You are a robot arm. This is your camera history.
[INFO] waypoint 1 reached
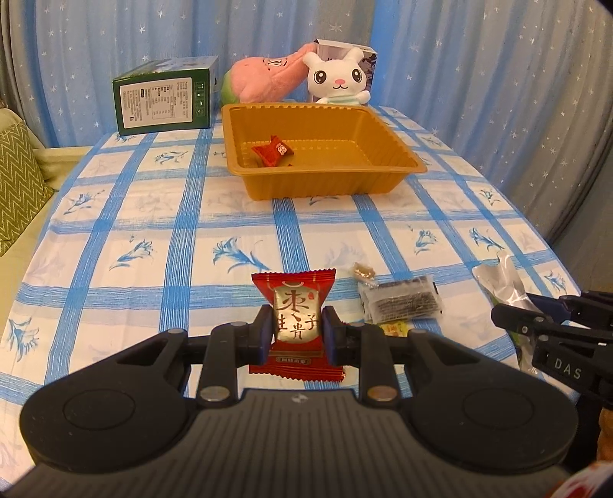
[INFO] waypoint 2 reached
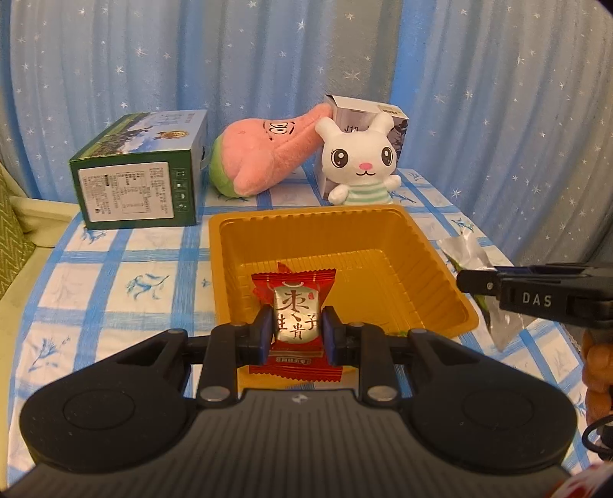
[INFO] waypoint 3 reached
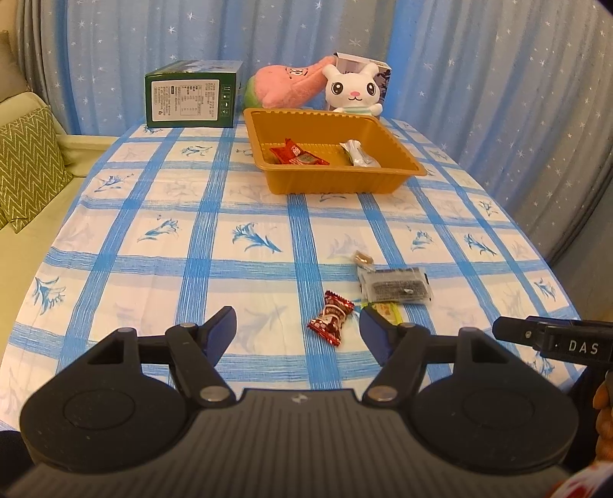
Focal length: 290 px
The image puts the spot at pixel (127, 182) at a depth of 38.2 centimetres.
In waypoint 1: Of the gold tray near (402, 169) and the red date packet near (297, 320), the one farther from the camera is the gold tray.
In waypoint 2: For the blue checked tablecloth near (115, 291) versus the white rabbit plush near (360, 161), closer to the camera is the blue checked tablecloth.
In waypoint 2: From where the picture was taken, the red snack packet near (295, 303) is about 14.8 centimetres away.
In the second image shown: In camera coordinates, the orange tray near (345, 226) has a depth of 38.4 centimetres.
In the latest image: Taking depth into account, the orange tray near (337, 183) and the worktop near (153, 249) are 26.8 centimetres apart.
